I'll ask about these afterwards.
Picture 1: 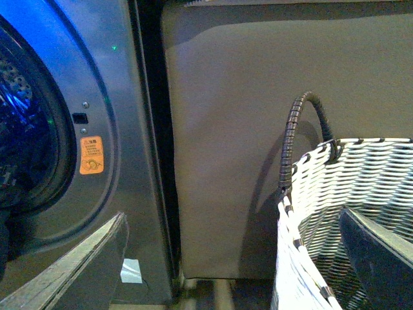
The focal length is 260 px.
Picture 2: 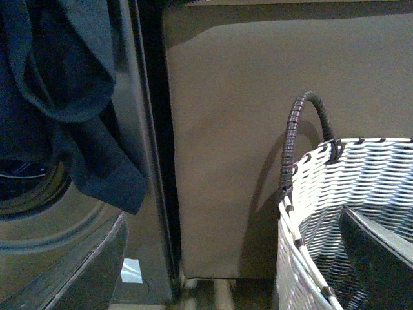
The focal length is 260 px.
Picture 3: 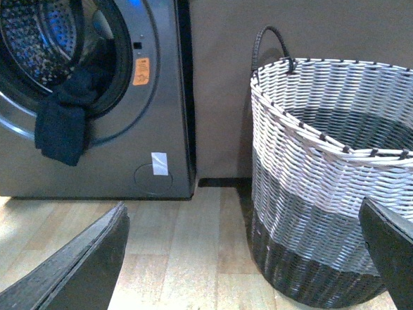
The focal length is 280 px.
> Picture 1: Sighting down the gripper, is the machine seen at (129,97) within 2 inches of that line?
Nope
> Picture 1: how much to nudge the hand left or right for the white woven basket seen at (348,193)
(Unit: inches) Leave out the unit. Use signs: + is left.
-8.4
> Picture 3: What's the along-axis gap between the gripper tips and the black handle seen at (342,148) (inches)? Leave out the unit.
9.2
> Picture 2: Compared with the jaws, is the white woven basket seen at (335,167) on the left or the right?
right
